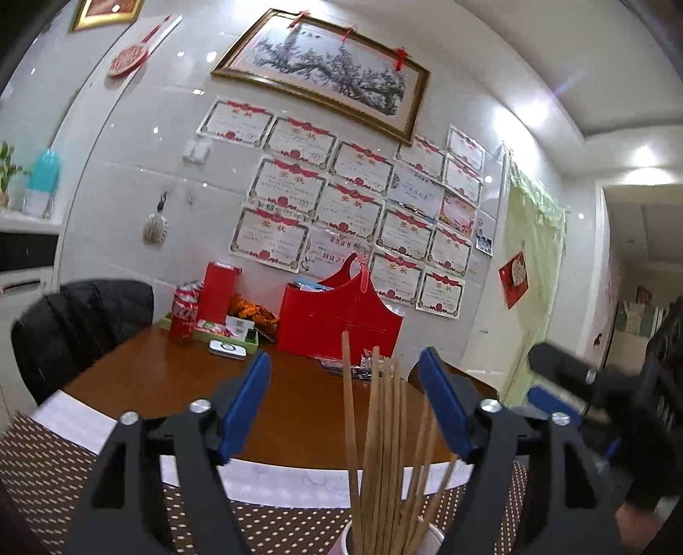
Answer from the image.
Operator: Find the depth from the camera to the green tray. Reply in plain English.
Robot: The depth is 0.712m.
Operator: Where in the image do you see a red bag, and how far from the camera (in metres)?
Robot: 337,320, 0.826m
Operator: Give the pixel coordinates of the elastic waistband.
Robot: I don't see any elastic waistband in this image.
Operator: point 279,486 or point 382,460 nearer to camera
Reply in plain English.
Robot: Point 382,460 sits closer.
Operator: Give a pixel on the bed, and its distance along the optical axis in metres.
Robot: I don't see any bed in this image.
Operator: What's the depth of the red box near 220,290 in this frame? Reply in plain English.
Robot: 0.756m or so.
